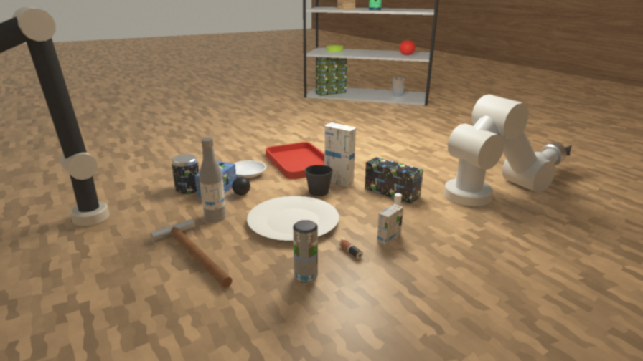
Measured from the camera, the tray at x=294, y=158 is 1.7 metres away.
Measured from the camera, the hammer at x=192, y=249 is 1.1 metres away.
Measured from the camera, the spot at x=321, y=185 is 1.4 metres away.
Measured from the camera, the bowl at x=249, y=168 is 1.6 metres away.
